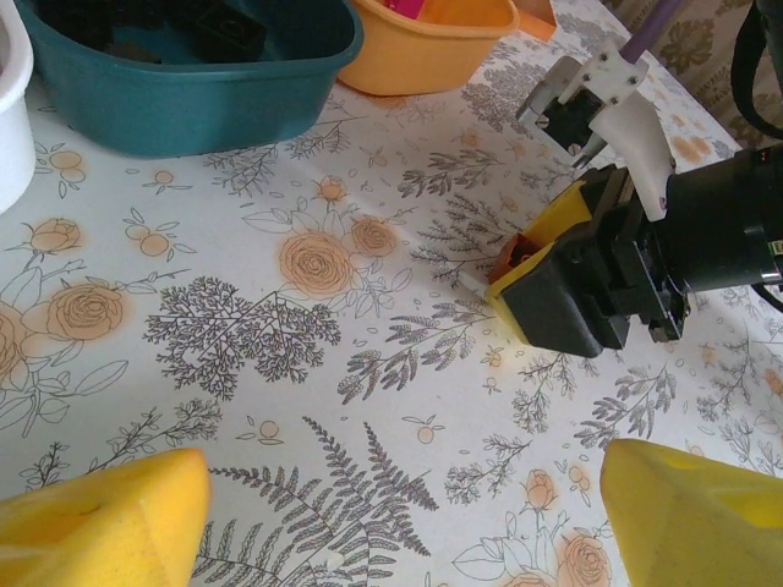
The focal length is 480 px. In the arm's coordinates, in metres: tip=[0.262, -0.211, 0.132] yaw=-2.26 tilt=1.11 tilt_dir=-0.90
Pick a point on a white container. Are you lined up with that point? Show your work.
White container: at (17, 149)
Going straight down, the gripper lands at: (288, 545)
Offset right in the picture: about -0.128 m
Offset up in the picture: about 0.125 m
Picture right, in the arm's axes = (cos(yaw), sin(yaw)) = (cos(-2.26), sin(-2.26)) = (-0.636, -0.772)
Picture up, in the arm's axes = (-sin(yaw), cos(yaw)) = (0.772, -0.636)
Move = offset right * picture right + offset up * picture up = -0.128 * (-0.636, -0.772) + 0.125 * (0.772, -0.636) = (0.178, 0.019) m
New position = tip + move = (0.262, -0.211) + (0.178, 0.019) = (0.440, -0.192) m
Distance to move = sqrt(0.178^2 + 0.019^2) = 0.179 m
Lined up (within 0.02 m)? 0.179 >= 0.02, so no
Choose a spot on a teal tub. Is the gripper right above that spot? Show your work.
Teal tub: at (191, 107)
Going straight down, the gripper lands at: (288, 545)
Offset right in the picture: about -0.075 m
Offset up in the picture: about 0.168 m
Picture right, in the arm's axes = (cos(yaw), sin(yaw)) = (cos(-2.26), sin(-2.26)) = (-0.636, -0.772)
Picture up, in the arm's axes = (-sin(yaw), cos(yaw)) = (0.772, -0.636)
Move = offset right * picture right + offset up * picture up = -0.075 * (-0.636, -0.772) + 0.168 * (0.772, -0.636) = (0.177, -0.049) m
New position = tip + move = (0.262, -0.211) + (0.177, -0.049) = (0.439, -0.260) m
Distance to move = sqrt(0.177^2 + (-0.049)^2) = 0.184 m
Lined up (within 0.02 m)? 0.184 >= 0.02, so no
